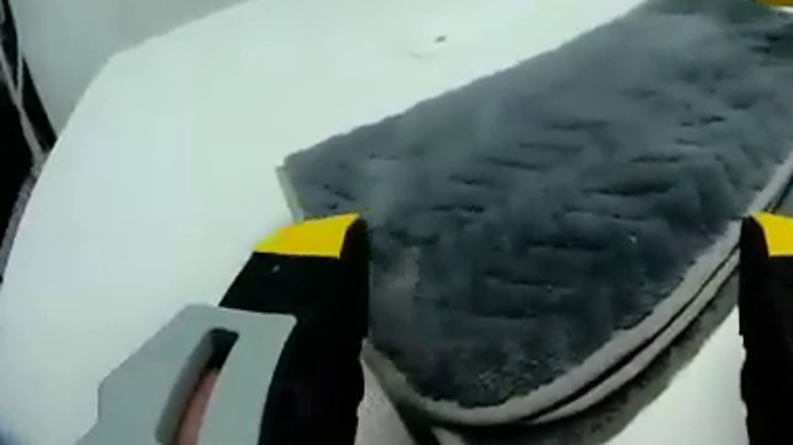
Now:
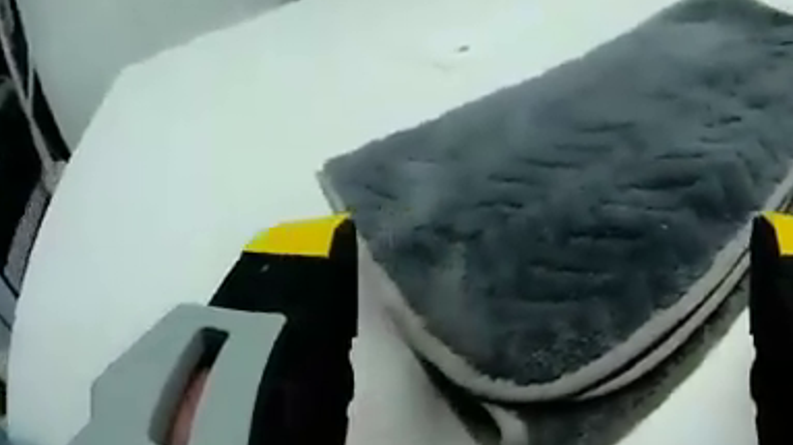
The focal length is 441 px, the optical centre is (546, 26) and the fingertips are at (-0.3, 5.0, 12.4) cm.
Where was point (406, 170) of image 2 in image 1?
[368, 168]
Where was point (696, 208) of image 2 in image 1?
[669, 218]
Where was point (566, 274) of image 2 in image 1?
[522, 287]
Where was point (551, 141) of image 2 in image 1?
[518, 139]
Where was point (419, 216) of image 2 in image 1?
[376, 217]
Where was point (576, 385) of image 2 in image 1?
[528, 408]
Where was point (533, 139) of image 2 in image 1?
[499, 137]
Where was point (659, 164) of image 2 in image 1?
[632, 168]
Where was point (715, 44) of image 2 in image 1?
[699, 37]
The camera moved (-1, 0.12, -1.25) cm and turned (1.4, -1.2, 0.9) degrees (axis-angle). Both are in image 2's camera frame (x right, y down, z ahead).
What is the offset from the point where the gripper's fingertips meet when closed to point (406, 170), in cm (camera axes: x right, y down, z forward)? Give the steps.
Same point in image 1: (368, 168)
Lens distortion: too large to triangulate
Estimated depth ≈ 18.8 cm
Right of the camera ≈ -6.4 cm
Down from the camera ≈ 6.6 cm
Offset = (right, down, depth) - fingertips = (-6.4, 6.6, 18.8) - (-0.3, 5.0, 12.4) = (-6.1, 1.6, 6.4) cm
Would closing now pinch that exact spot? no
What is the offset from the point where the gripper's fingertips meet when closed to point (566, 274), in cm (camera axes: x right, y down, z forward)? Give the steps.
Same point in image 1: (522, 287)
Lens distortion: too large to triangulate
Estimated depth ≈ 13.1 cm
Right of the camera ≈ 0.7 cm
Down from the camera ≈ 8.3 cm
Offset = (right, down, depth) - fingertips = (0.7, 8.3, 13.1) - (-0.3, 5.0, 12.4) = (1.0, 3.3, 0.7) cm
Would closing now pinch that exact spot? no
